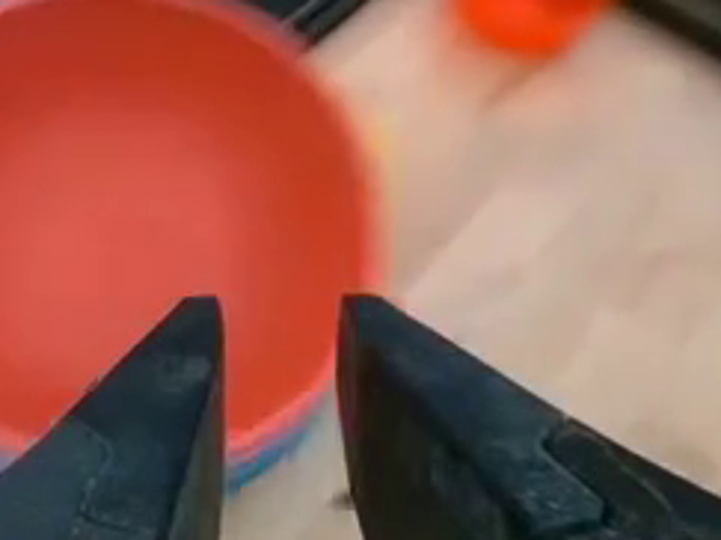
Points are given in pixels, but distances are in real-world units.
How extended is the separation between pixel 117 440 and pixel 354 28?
65.2cm

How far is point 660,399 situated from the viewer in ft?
1.936

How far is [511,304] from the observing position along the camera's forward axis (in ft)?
1.977

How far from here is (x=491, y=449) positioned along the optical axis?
0.072 metres

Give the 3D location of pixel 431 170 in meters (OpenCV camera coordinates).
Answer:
(0.044, -0.066, 0.642)

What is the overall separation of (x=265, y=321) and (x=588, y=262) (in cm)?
36.6

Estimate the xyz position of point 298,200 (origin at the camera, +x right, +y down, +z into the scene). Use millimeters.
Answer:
(-21, -23, 312)

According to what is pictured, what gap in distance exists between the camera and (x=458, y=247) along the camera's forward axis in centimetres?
61.6

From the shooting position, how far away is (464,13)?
0.704m

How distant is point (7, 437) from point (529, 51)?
554mm

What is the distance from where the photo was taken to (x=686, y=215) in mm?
665

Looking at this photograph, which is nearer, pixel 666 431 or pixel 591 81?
pixel 666 431

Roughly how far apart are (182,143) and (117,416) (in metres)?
0.254

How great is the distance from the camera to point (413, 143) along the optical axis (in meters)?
0.651

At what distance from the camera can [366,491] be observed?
0.095 metres

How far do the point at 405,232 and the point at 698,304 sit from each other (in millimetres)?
183

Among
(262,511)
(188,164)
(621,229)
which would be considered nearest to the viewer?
(188,164)

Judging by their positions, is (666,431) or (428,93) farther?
(428,93)

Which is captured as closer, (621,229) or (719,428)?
(719,428)

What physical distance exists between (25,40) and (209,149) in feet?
0.238

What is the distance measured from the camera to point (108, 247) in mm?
308

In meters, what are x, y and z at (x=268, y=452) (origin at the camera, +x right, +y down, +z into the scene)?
(-0.027, 0.051, 0.275)

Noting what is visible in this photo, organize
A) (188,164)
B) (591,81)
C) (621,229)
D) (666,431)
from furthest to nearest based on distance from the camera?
(591,81)
(621,229)
(666,431)
(188,164)
